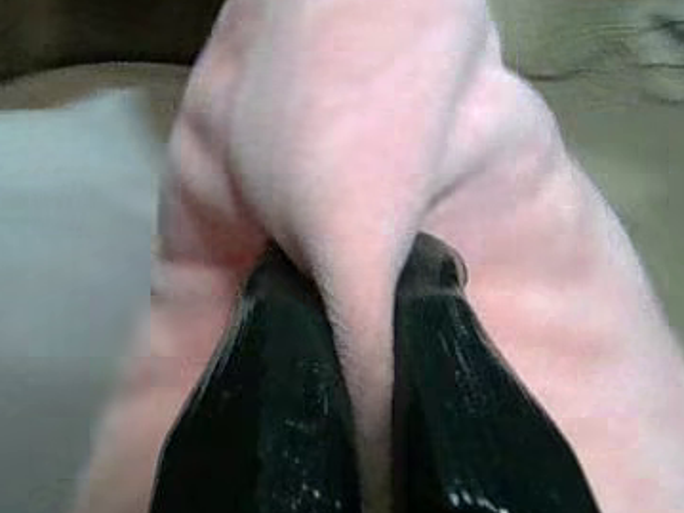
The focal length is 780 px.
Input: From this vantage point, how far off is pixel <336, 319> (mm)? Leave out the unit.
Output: 76
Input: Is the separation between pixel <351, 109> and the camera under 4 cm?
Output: No.
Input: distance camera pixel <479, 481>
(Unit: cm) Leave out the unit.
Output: 6.3
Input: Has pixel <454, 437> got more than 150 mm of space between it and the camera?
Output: No.
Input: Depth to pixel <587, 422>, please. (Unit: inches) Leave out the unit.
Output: 4.3
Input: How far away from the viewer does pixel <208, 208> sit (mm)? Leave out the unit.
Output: 117
